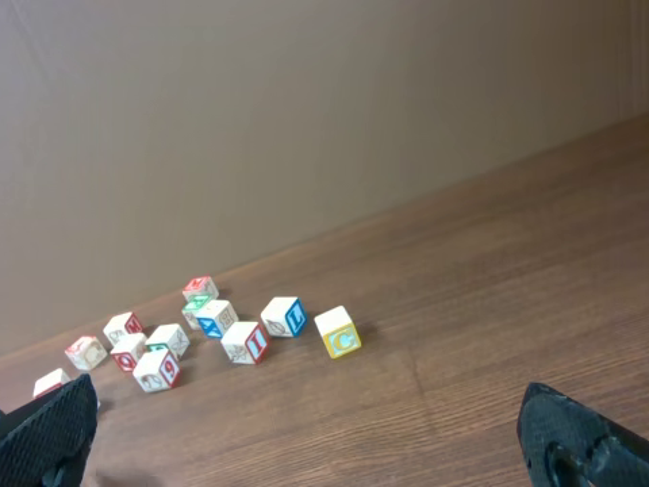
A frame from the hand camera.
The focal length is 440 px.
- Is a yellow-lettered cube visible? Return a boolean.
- true
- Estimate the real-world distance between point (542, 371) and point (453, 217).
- approx. 27.0 cm
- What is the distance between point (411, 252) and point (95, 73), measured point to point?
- approx. 43.8 cm
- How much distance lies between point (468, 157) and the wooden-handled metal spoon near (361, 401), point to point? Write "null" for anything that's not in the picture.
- null
